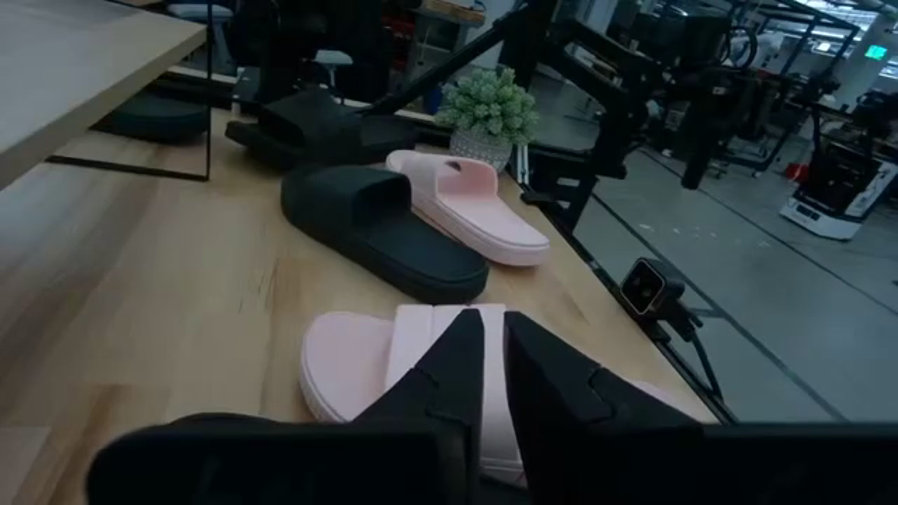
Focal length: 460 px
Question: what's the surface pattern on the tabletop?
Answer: It has a wood grain pattern with lighter and darker planks.

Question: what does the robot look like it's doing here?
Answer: Picking up or arranging footwear

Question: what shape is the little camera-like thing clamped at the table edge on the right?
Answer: It's a boxy cube shape with rounded corners.

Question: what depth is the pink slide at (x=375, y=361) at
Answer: 282 millimetres

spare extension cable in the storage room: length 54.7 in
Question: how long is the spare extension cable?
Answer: The spare extension cable is 54.7 in long.

